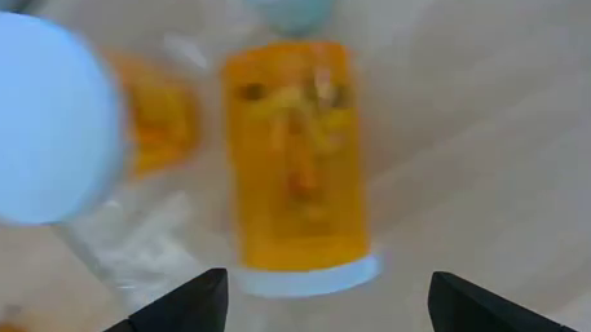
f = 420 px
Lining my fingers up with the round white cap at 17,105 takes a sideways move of 68 mm to the left.
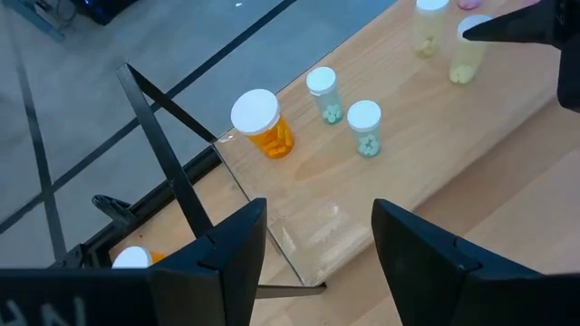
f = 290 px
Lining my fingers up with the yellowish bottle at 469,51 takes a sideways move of 141 mm to the right.
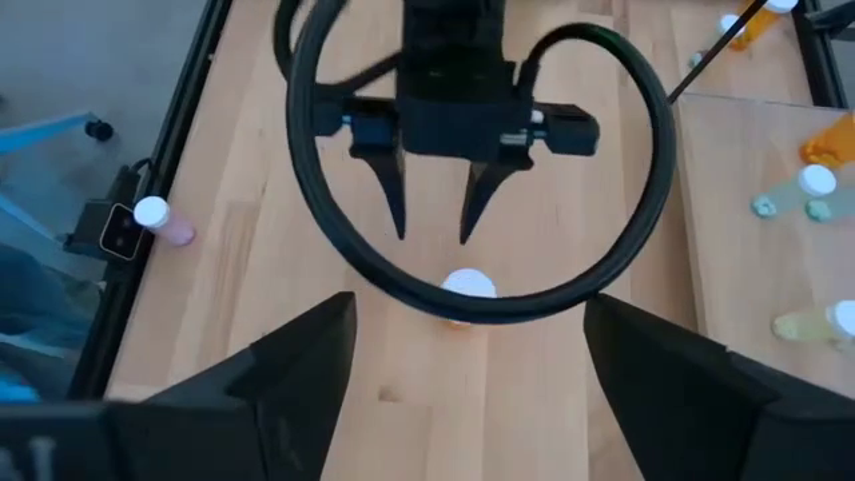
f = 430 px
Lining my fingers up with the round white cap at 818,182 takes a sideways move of 315 mm to the right.
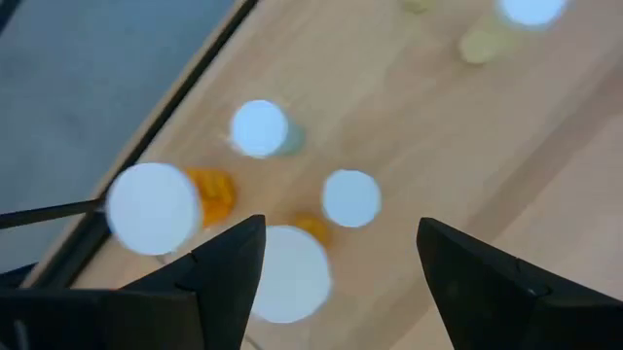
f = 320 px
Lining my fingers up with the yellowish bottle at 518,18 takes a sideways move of 76 mm to the right.
